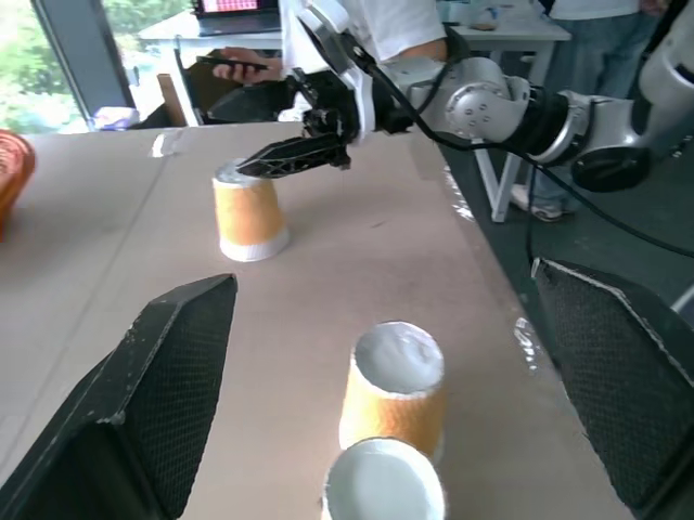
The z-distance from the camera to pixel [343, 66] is 33.2 centimetres.
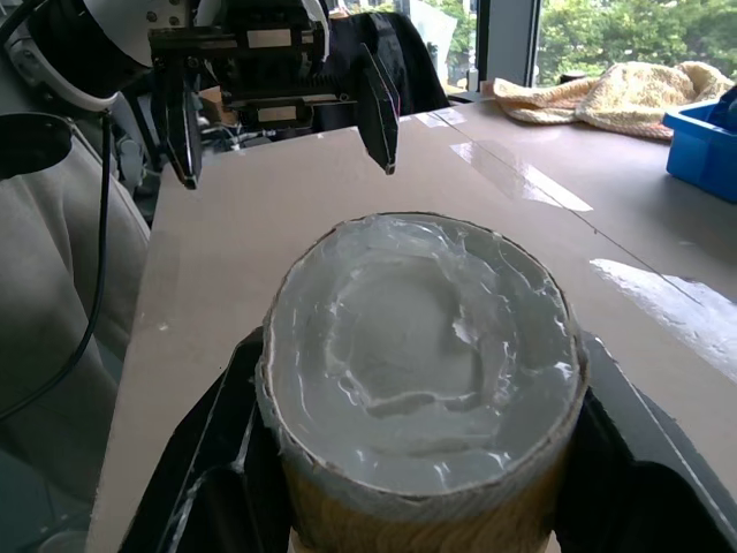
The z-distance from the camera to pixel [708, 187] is 42.3 centimetres.
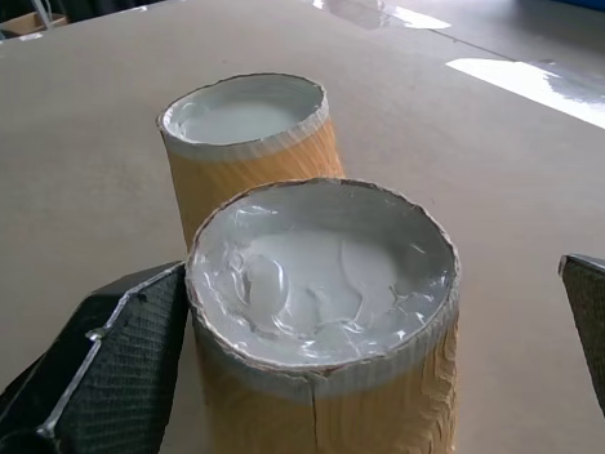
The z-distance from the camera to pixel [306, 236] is 9.6 centimetres.
